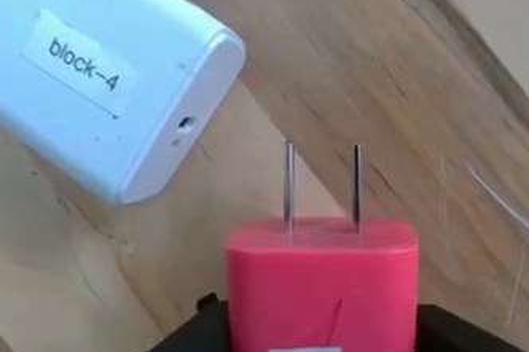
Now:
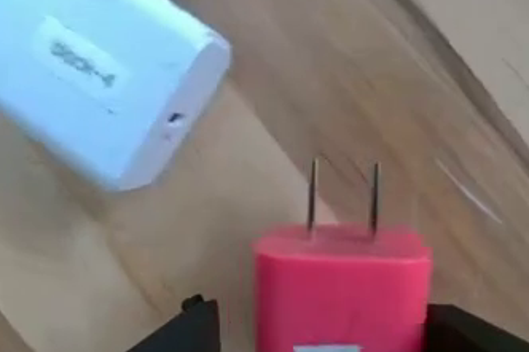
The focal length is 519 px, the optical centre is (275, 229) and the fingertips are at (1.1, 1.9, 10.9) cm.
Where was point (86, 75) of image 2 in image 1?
[88, 77]
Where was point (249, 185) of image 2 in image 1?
[263, 194]
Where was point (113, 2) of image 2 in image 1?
out of view
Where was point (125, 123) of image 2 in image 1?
[130, 128]
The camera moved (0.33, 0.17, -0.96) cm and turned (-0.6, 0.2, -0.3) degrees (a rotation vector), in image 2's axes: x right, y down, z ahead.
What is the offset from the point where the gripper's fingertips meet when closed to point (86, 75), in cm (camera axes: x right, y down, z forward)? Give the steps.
Same point in image 1: (88, 77)
Lens distortion: small
Without the rotation = (88, 77) rotated by (0.6, -0.2, 0.3) degrees = (86, 70)
Parallax in y = 70 - 75 = -5 px, too small to triangulate
Depth: about 9.5 cm
Right of the camera = (x - centre x) * depth / focal length = (86 - 275) * 9.5 / 519 = -3.5 cm
Down from the camera = (y - centre y) * depth / focal length = (75 - 229) * 9.5 / 519 = -2.8 cm
From the fingertips = (right, down, depth) - fingertips = (-3.5, -2.8, 9.5) - (1.1, 1.9, 10.9) = (-4.6, -4.7, -1.4) cm
Would closing now pinch that exact spot? no
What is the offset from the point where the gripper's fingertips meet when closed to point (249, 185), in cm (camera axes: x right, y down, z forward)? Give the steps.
Same point in image 1: (263, 194)
Lens distortion: small
Without the rotation = (263, 194) rotated by (0.6, -0.2, 0.3) degrees = (261, 188)
Parallax in x = 261 - 249 = 12 px
Pixels from centre = 261 - 275 = -14 px
Depth = (focal length * move right - pixels from centre * move ahead) / parallax = (519 * 0.33 - (-14) * (-0.96)) / 12 = (171.27 - 13.44) / 12 = 157.83 / 12 = 13.2 cm
Right of the camera = (x - centre x) * depth / focal length = (249 - 275) * 13.2 / 519 = -0.7 cm
Down from the camera = (y - centre y) * depth / focal length = (185 - 229) * 13.2 / 519 = -1.1 cm
From the fingertips = (right, down, depth) - fingertips = (-0.7, -1.1, 13.2) - (1.1, 1.9, 10.9) = (-1.8, -3.0, 2.3) cm
Would closing now pinch that exact spot? no
